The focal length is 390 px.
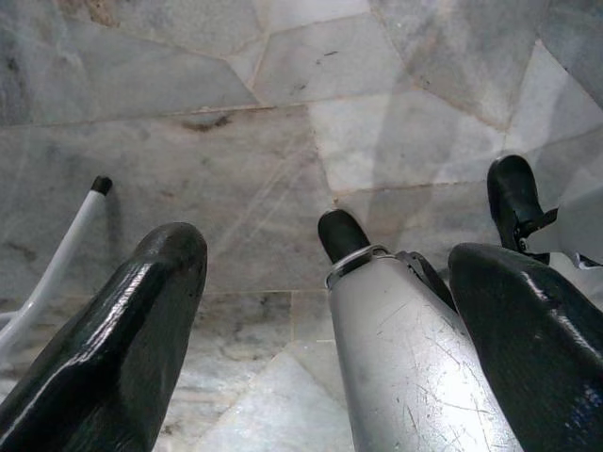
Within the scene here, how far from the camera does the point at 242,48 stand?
62.8cm

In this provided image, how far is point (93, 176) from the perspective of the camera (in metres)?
0.671

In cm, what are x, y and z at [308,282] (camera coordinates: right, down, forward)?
(0.9, 9.7, 65.6)

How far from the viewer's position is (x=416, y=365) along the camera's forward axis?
0.134 m

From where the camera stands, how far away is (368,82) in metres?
0.616

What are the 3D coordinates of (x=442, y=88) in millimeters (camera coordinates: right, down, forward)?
(224, -223, 608)

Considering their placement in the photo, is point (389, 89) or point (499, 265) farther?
point (389, 89)

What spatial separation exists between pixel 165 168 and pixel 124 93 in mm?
146

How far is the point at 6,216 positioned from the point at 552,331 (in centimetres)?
86.1

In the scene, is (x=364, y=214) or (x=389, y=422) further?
(x=364, y=214)

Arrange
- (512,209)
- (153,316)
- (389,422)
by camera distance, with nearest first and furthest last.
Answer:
(153,316) < (389,422) < (512,209)

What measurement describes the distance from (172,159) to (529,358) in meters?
0.659

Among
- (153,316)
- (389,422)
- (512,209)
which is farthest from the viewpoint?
(512,209)

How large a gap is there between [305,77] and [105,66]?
0.350m

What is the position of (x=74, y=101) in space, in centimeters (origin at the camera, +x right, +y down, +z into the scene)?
(-40.2, -22.0, 66.3)

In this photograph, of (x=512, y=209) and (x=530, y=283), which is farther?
(x=512, y=209)

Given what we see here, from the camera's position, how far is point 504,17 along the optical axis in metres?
0.590

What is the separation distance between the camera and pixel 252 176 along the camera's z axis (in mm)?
646

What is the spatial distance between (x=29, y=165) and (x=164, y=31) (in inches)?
13.45

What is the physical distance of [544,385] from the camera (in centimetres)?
6.6

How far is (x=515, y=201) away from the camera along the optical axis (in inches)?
22.92

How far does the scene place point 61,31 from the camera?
0.656 meters

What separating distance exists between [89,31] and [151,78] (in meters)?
0.138
